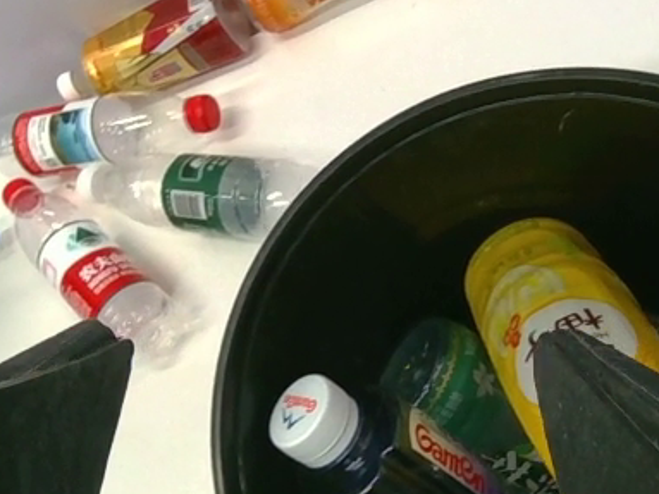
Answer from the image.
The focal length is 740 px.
1. Let me know the depth of the bin at (x=649, y=90). (in millimeters)
249
2. Could you estimate how far the spot at (x=589, y=147) is from the camera, in millimeters?
294
3. Can you tell how far the green-label bottle at (x=210, y=193) is from the camera, in millimeters?
568
4. The spot at (x=270, y=155) is how far from the camera, in millimeters?
631
5. Which one's nearer, the spot at (x=74, y=343) or the spot at (x=530, y=302)?
spot at (x=74, y=343)
